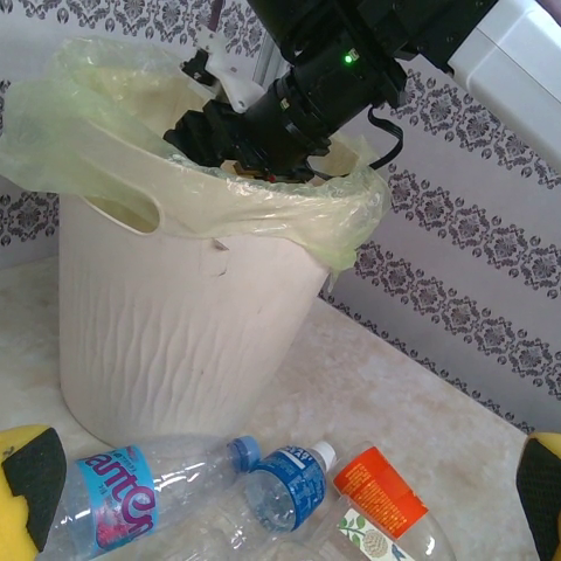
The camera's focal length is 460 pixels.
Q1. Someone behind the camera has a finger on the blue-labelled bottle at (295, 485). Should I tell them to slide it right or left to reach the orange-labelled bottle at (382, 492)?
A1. right

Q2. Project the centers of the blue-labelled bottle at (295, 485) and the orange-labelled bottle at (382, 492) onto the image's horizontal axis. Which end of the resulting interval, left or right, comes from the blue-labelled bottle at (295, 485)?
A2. left

